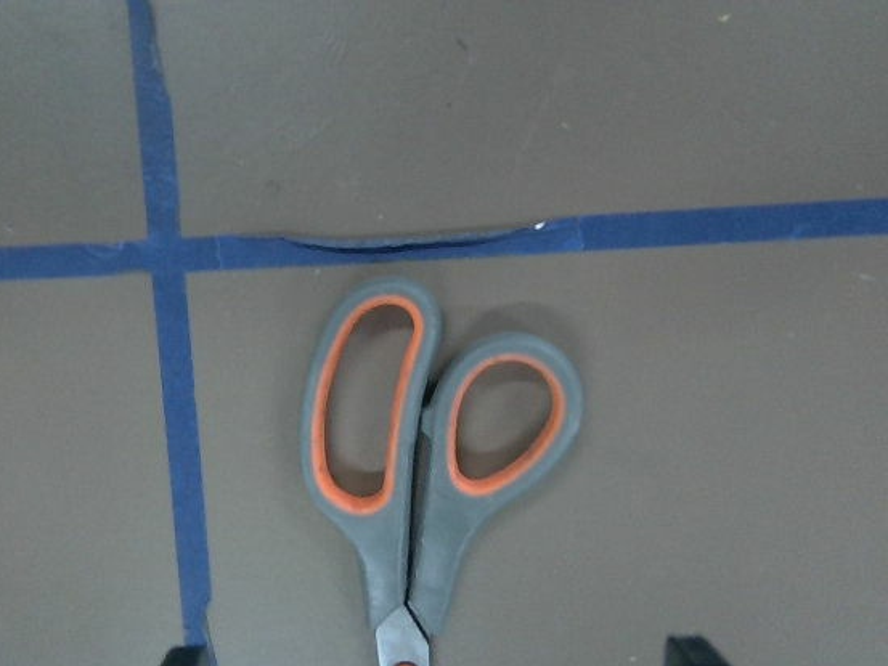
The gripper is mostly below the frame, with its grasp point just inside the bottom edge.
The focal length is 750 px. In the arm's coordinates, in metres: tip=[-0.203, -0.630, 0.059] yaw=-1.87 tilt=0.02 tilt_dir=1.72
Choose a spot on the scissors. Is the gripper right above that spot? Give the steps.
Scissors: at (408, 576)
Where the gripper would land: (424, 561)
Offset right in the image ≈ -0.004 m
Offset up in the image ≈ -0.007 m
Image right, in the arm's axes = (cos(yaw), sin(yaw)) = (cos(-1.87), sin(-1.87)) = (-0.295, -0.956)
Image up, in the arm's axes = (-sin(yaw), cos(yaw)) = (0.956, -0.295)
Move = offset right * image right + offset up * image up = -0.004 * (-0.295, -0.956) + (-0.007) * (0.956, -0.295) = (-0.006, 0.006) m
Goal = tip + move = (-0.203, -0.630) + (-0.006, 0.006) = (-0.209, -0.624) m
Distance to move = sqrt((-0.006)^2 + 0.006^2) = 0.008 m
Lined up (within 0.02 m)? 0.008 < 0.02, so yes
